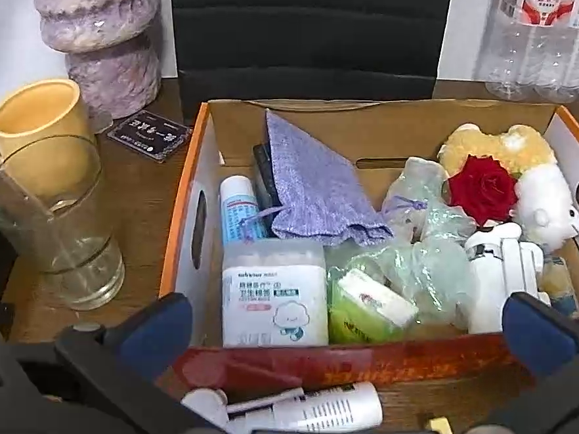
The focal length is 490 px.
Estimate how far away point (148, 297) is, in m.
0.328
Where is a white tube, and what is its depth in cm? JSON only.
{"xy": [313, 409], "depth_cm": 25.3}
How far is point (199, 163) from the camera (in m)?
0.350
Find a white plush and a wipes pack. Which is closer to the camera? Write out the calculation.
White plush: at (546, 205), depth ≈ 36.7 cm
Wipes pack: at (274, 294), depth ≈ 28.0 cm
Comparison: 28.0 < 36.7
Closer: wipes pack
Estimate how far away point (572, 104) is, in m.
0.576
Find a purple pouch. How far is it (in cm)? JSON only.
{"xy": [316, 192], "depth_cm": 34.2}
